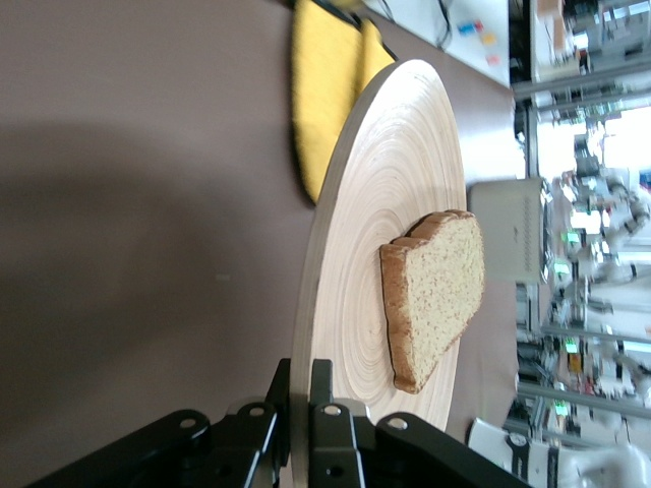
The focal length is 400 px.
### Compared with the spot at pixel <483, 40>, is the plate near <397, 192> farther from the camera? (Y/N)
N

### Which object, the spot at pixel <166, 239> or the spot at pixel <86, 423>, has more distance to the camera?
spot at pixel <166, 239>

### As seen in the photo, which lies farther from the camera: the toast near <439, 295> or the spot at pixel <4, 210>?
toast near <439, 295>

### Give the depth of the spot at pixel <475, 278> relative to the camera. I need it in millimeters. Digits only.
353

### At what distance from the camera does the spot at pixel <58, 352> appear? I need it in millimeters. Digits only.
255

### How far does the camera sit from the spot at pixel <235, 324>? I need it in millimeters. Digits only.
379

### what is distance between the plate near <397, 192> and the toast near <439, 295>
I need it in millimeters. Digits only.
90

